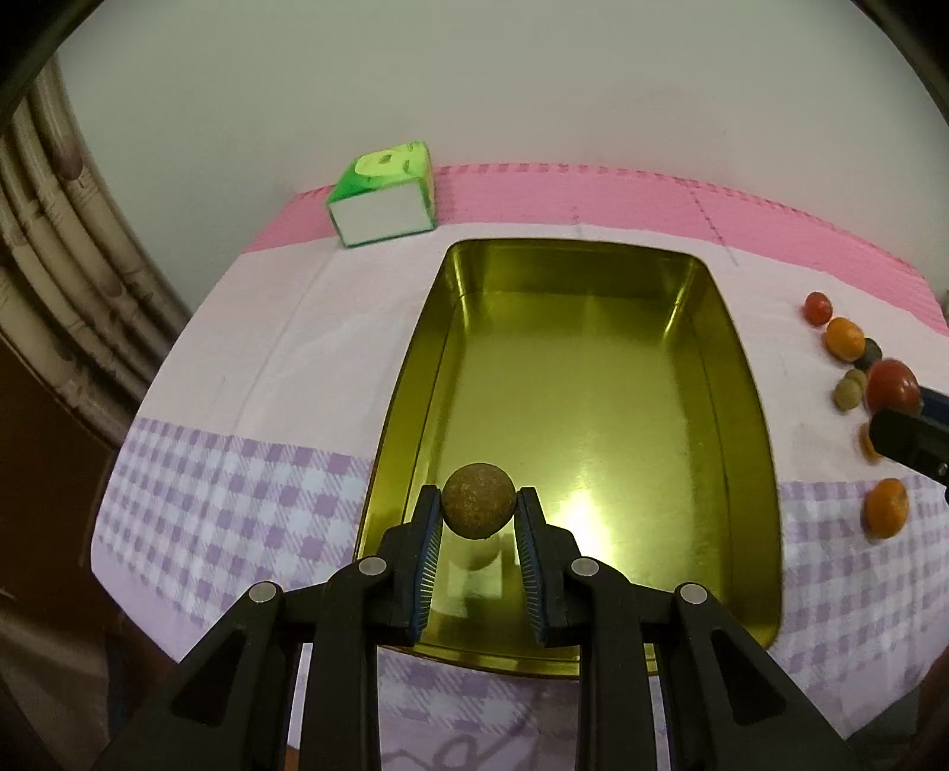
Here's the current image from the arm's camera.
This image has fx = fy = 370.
(1) Hey, which is nearer the camera, the small round brown fruit located at (478, 501) or the gold tin located at (736, 356)?
Solution: the small round brown fruit
(2) I need the width of the small round brown fruit located at (478, 501). A rough figure will do.
Solution: 24mm
